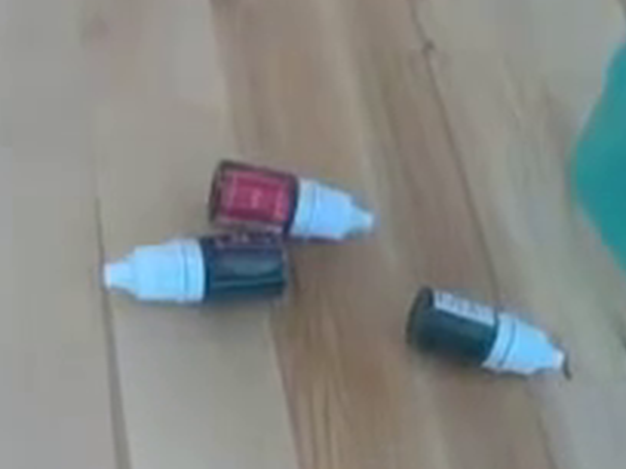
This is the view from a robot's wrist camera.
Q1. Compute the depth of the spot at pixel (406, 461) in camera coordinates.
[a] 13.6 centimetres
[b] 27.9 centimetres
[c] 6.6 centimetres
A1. b

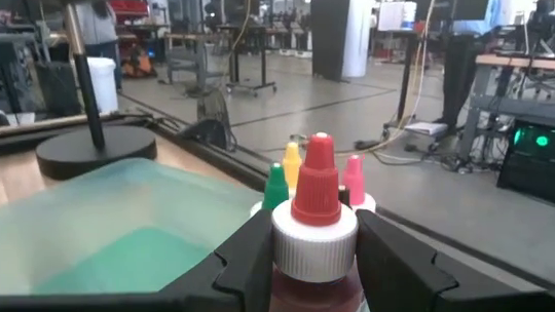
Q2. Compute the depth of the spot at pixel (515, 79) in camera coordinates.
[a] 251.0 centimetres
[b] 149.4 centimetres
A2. a

